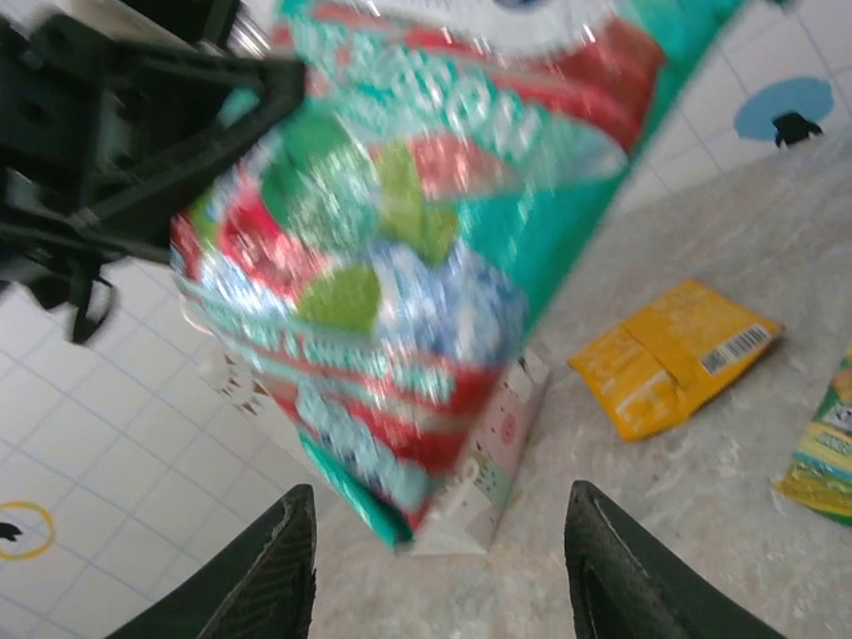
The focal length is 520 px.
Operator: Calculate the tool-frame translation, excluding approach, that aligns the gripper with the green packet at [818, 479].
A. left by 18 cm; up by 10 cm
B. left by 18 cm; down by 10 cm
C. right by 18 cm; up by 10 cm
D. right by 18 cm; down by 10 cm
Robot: D
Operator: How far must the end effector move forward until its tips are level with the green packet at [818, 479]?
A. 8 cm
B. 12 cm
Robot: B
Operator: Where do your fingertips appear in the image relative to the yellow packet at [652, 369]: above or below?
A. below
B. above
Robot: A
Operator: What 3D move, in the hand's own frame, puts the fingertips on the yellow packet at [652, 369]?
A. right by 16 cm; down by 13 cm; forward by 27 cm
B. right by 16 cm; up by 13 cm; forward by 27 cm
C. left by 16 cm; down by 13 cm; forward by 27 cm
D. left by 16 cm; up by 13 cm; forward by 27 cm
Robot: A
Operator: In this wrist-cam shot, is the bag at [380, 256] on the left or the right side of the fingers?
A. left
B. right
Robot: A
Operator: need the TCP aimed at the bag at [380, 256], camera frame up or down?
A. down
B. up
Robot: B
